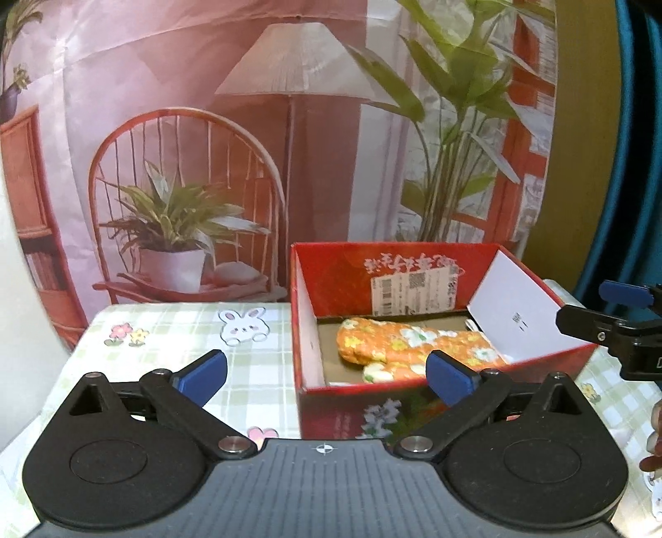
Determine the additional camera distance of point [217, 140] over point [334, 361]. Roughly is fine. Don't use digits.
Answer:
two inches
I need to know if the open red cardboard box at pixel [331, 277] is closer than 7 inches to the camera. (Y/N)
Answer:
N
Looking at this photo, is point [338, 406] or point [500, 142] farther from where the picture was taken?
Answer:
point [500, 142]
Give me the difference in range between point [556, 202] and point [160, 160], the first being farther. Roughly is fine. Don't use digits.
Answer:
four inches
